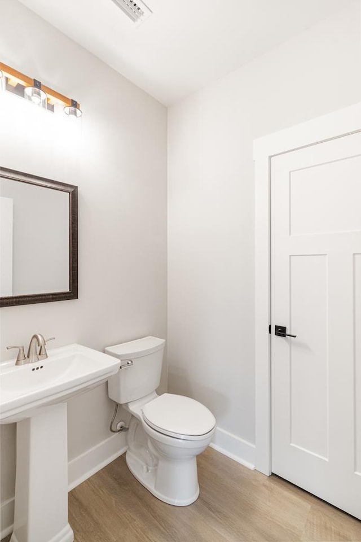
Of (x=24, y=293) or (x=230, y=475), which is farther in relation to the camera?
(x=230, y=475)

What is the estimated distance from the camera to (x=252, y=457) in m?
1.77

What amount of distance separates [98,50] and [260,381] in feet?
7.67

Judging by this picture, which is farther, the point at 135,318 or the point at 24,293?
the point at 135,318

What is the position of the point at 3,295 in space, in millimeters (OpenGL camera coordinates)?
(-882, -122, -1334)

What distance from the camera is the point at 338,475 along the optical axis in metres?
1.45

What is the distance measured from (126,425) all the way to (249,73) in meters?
2.57

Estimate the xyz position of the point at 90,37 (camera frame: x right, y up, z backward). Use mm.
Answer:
(-539, 1399, -1609)

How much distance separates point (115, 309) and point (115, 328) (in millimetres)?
130

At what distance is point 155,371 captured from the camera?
1901 mm

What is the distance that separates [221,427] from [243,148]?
1.98 meters

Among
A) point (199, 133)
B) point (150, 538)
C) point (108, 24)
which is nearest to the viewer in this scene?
point (150, 538)

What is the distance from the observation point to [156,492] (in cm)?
154

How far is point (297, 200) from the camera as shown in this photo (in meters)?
1.59

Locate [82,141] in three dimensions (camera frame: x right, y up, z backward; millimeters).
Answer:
(-612, 805, -1670)

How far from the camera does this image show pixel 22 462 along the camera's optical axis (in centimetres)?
123

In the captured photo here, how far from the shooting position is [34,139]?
145 cm

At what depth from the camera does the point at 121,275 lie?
192 centimetres

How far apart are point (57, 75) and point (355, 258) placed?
1.94 m

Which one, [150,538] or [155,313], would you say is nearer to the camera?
[150,538]

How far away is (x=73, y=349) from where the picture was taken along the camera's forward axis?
5.13ft

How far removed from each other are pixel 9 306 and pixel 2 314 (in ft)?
0.15

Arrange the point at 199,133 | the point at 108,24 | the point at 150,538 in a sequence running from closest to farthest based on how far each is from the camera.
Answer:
1. the point at 150,538
2. the point at 108,24
3. the point at 199,133
